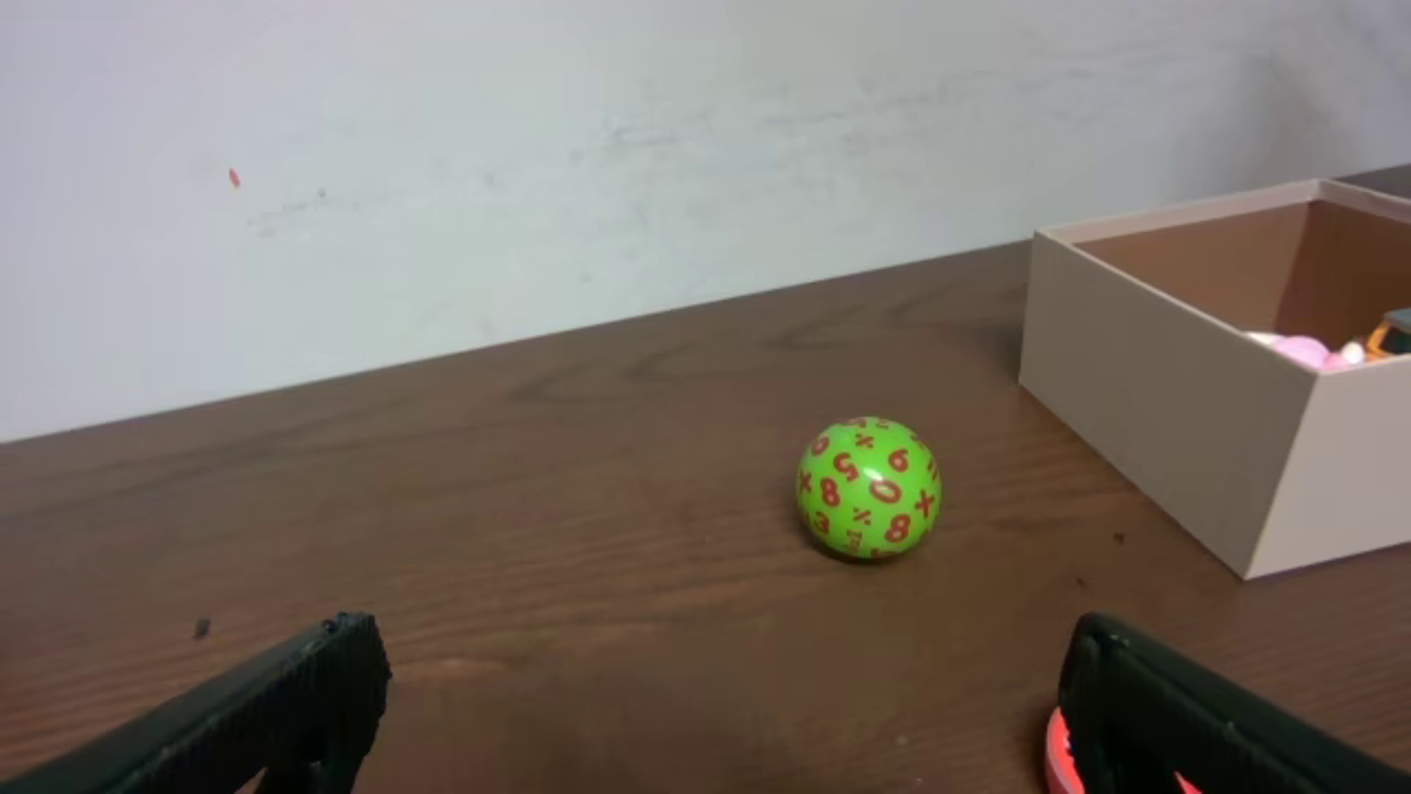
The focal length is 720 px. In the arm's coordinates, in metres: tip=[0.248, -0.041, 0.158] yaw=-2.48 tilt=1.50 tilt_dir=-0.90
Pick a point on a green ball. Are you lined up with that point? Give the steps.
Green ball: pixel (869, 473)
Where the gripper would land if lowered straight down: below the picture
Error right in the picture ≈ 0.057 m
Error up in the picture ≈ 0.186 m
Picture right, in the arm's axes = (cos(yaw), sin(yaw)) = (cos(-2.48), sin(-2.48)) = (-0.789, -0.614)
Picture up, in the arm's axes = (-sin(yaw), cos(yaw)) = (0.614, -0.789)
Move = error right × picture right + error up × picture up = 0.057 × (-0.789, -0.614) + 0.186 × (0.614, -0.789) = (0.069, -0.182) m
New position = tip + move = (0.248, -0.041) + (0.069, -0.182) = (0.317, -0.223) m
Distance to move = √(0.069² + (-0.182)²) = 0.195 m
Lined up (within 0.02 m)? 0.195 ≥ 0.02, so no
